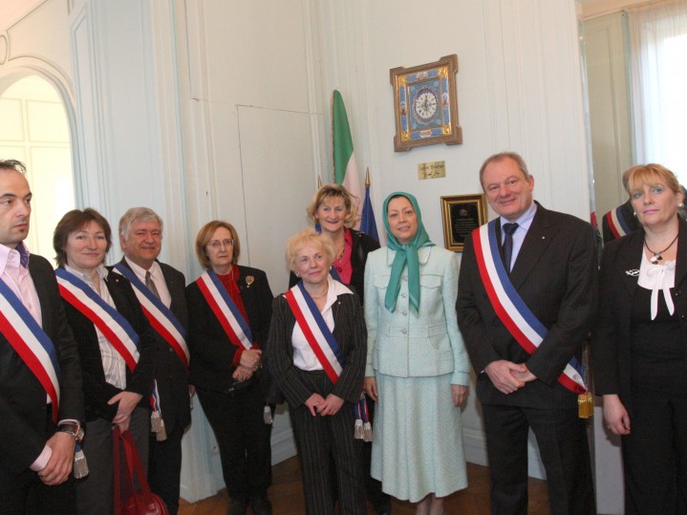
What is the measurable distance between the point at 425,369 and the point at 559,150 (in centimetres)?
126

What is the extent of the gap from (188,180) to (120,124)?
22.2 inches

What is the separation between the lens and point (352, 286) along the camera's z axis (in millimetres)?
2739

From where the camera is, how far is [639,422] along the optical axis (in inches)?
75.9

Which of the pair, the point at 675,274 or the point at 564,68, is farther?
the point at 564,68

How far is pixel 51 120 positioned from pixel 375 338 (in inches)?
223

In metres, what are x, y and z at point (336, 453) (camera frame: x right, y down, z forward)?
(-0.03, 0.77, 2.40)

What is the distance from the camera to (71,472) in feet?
5.93

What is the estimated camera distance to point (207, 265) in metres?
2.75

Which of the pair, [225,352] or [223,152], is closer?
[225,352]

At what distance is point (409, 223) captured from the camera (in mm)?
2371

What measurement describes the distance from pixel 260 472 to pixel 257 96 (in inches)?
77.0

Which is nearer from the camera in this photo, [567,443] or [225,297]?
[567,443]

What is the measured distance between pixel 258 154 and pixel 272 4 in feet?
2.92

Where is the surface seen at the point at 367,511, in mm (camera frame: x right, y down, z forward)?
(106, 1122, 2720)

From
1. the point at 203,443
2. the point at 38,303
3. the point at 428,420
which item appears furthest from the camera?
the point at 203,443

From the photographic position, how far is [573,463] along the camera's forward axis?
203 cm

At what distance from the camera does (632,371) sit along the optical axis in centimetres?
194

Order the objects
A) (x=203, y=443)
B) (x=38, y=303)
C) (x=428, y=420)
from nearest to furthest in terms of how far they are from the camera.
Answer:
(x=38, y=303) → (x=428, y=420) → (x=203, y=443)

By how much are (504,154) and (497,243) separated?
31cm

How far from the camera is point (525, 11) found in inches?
112

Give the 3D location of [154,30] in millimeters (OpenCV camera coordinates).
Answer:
(-932, -1122, 2957)

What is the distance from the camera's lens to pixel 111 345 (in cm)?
221
